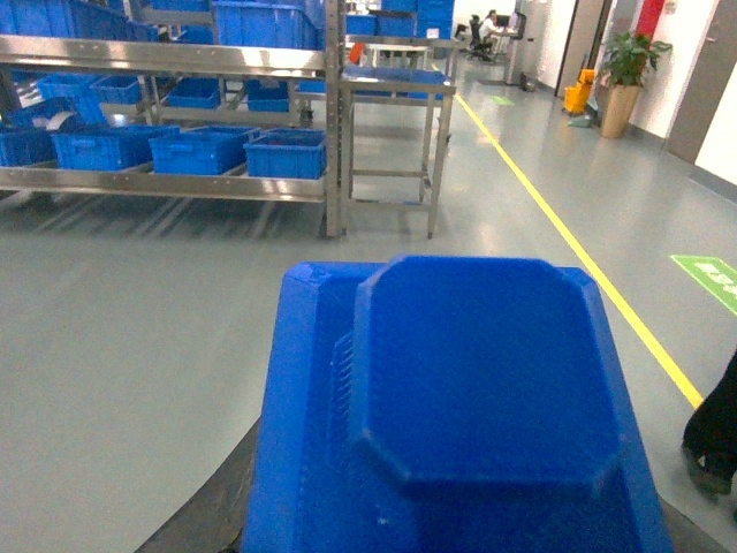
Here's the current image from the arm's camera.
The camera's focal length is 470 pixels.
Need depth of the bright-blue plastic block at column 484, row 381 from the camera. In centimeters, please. 6.2 cm
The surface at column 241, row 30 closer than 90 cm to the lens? no
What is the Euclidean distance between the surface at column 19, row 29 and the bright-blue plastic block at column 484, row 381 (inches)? 99.3 in
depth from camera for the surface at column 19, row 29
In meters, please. 1.844 m
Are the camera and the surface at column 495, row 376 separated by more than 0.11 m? no
